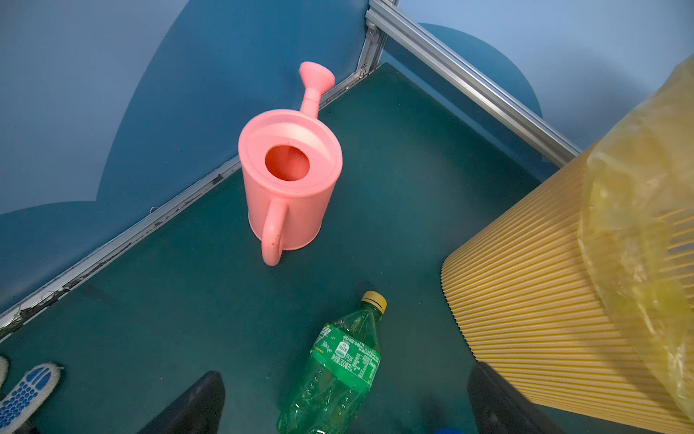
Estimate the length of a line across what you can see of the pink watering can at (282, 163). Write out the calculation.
Actual size: about 8.9 cm
Edge pixels: (242, 168), (342, 158)
Size in pixels = sqrt((342 - 242)^2 + (168 - 158)^2) = 100 px
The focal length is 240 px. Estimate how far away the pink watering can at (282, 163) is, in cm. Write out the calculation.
Distance = focal length * actual size / size in pixels = 240 * 8.9 / 100 = 21.4 cm
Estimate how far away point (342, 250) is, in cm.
32.2
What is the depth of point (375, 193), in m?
0.374
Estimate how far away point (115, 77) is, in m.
0.200
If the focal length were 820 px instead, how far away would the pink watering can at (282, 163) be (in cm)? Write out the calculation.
Distance = focal length * actual size / size in pixels = 820 * 8.9 / 100 = 73.0 cm
